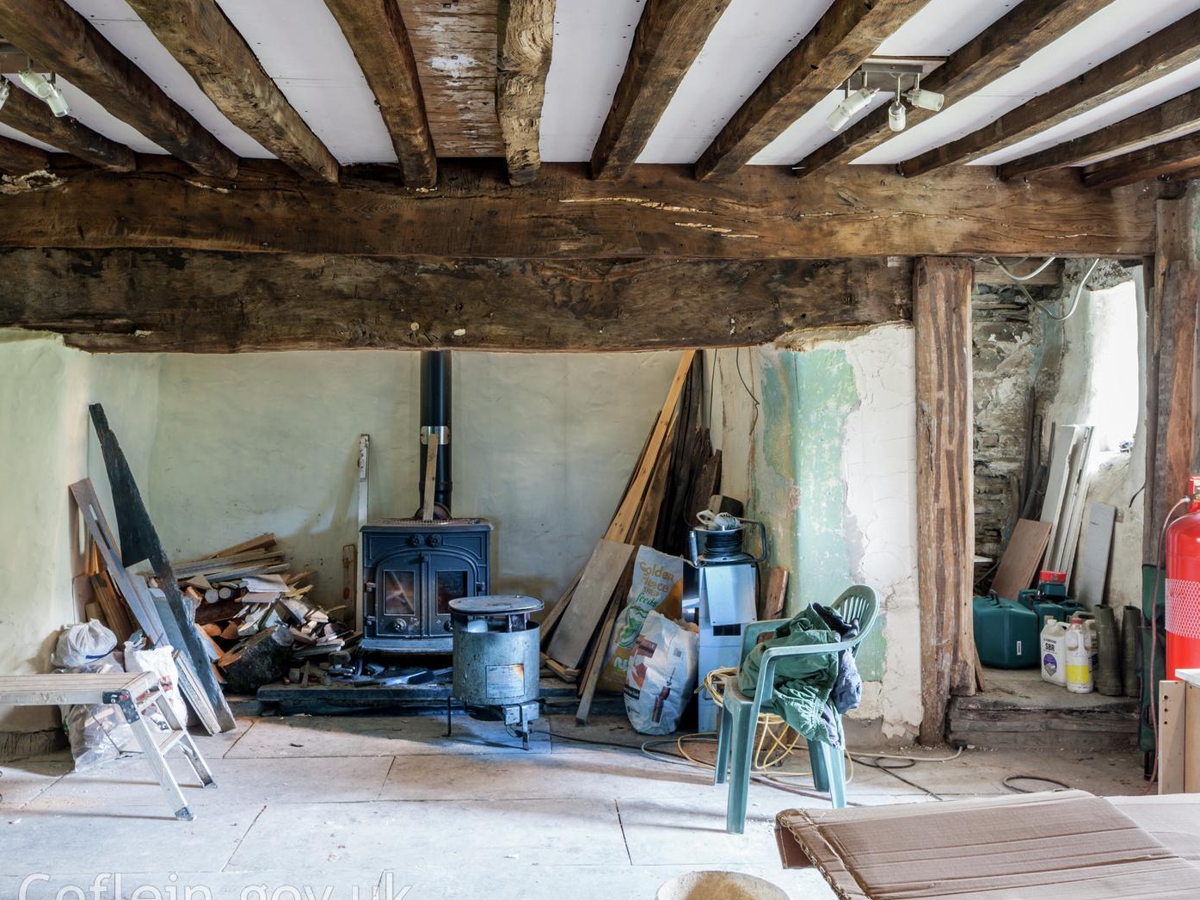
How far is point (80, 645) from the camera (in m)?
4.648
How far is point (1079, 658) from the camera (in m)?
4.633
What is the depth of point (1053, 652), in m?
4.758
